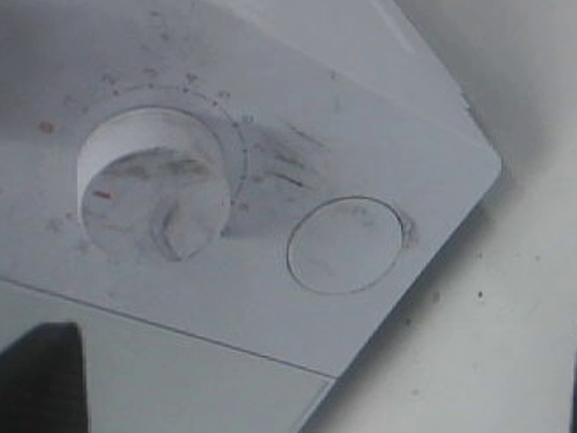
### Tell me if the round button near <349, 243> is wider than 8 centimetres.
no

